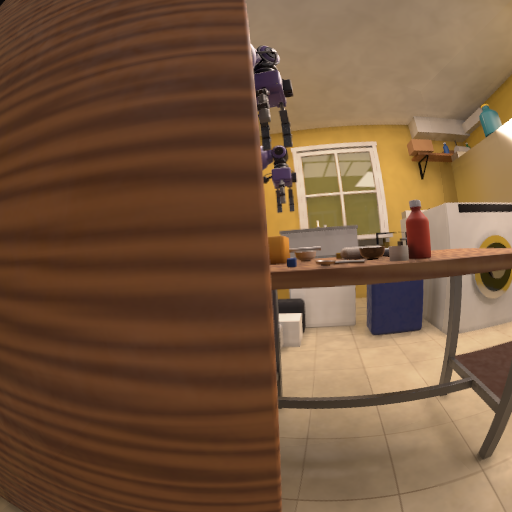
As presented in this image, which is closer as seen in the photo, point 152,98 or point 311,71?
point 152,98

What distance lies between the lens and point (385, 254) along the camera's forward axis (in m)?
0.689

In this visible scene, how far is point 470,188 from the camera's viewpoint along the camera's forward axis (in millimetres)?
2122

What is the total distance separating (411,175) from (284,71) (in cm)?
243.5

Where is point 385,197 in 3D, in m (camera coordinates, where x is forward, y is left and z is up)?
(3.218, -1.936, 0.875)

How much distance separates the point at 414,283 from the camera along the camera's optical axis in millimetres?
1698

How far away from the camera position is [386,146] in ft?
10.394

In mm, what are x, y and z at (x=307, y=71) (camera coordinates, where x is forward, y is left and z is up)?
(2075, -559, 2003)

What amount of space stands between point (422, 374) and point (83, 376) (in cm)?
153.7

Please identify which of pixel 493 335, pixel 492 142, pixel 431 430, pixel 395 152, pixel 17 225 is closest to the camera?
pixel 17 225

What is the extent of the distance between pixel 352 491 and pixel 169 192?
0.917m

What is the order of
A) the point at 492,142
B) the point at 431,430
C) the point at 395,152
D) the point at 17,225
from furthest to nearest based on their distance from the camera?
the point at 395,152 > the point at 492,142 > the point at 431,430 > the point at 17,225

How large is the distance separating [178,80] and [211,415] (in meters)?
0.385

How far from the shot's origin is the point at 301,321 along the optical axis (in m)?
2.009

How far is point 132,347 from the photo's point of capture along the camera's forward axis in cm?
22.0

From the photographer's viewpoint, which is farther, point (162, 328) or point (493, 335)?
point (493, 335)

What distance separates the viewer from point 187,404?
225 millimetres

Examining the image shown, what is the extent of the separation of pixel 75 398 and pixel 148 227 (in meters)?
0.243

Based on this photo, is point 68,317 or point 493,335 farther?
point 493,335

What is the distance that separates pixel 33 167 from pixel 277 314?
0.974 metres

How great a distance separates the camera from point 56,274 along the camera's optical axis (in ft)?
0.694

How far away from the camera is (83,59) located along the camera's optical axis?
0.209m

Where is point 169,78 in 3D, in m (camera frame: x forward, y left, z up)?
(0.222, 0.102, 0.210)
